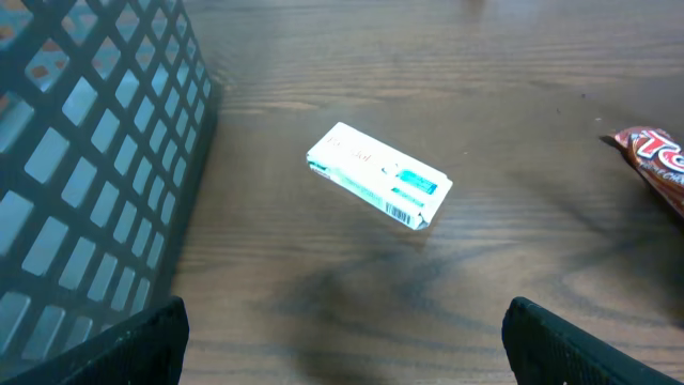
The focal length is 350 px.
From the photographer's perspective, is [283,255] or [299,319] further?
[283,255]

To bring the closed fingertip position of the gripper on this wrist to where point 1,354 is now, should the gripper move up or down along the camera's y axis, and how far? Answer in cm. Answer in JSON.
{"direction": "down", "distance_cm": 3.2}

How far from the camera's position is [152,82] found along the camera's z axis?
24.9 cm

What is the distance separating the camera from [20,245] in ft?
0.490

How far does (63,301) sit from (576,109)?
1.485 ft

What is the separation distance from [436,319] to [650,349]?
148 millimetres

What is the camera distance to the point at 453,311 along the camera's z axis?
0.883 ft

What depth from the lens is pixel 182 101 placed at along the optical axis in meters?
0.295

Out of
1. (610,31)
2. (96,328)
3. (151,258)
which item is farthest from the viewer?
(610,31)

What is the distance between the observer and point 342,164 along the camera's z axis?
0.320 m

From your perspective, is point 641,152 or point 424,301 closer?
point 424,301

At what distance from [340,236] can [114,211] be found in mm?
171

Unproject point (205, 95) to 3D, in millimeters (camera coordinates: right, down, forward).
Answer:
(-142, -99, 349)

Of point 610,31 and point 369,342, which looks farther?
point 610,31

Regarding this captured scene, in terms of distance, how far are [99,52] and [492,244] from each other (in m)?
0.308

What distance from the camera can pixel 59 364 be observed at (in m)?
0.059

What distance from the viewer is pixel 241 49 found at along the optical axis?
18.38 inches

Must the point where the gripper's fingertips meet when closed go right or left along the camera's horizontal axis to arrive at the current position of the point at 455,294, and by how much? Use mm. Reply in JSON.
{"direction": "right", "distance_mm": 88}

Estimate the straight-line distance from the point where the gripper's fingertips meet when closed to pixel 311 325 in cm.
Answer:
19.2

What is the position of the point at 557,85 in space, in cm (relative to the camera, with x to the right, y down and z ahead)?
(23.5, -12.1, 38.4)

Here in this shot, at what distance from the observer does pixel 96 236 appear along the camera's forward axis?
196mm

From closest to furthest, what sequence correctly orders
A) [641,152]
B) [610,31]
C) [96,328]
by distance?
[96,328] < [641,152] < [610,31]

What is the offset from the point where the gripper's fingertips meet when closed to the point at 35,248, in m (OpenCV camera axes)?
(-0.141, -0.009, 0.061)

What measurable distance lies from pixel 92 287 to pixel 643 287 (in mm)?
379

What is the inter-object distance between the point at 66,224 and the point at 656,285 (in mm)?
396

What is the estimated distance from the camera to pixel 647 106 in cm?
35.8

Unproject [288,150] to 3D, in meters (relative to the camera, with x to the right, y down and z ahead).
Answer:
(-0.061, -0.046, 0.366)
